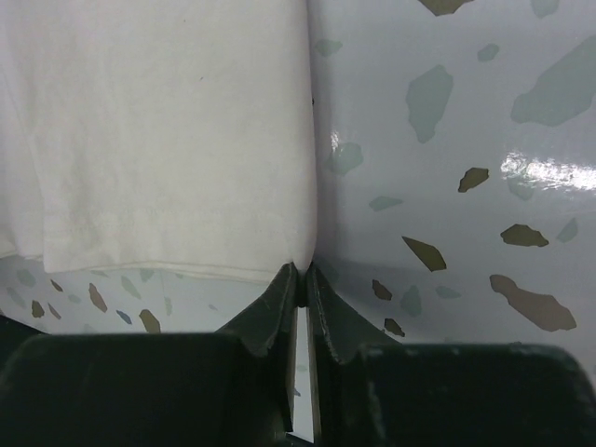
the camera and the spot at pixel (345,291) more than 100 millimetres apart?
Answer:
yes
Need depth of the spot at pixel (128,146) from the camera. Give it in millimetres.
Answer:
Estimated at 157 millimetres.
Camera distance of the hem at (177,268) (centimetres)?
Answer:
Looks like 17.4 centimetres.
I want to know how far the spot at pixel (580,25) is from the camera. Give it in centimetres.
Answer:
9.1 centimetres.
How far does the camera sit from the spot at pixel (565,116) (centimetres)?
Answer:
About 9.9 centimetres.
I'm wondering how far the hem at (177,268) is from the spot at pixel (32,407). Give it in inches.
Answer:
I get 5.9 inches.
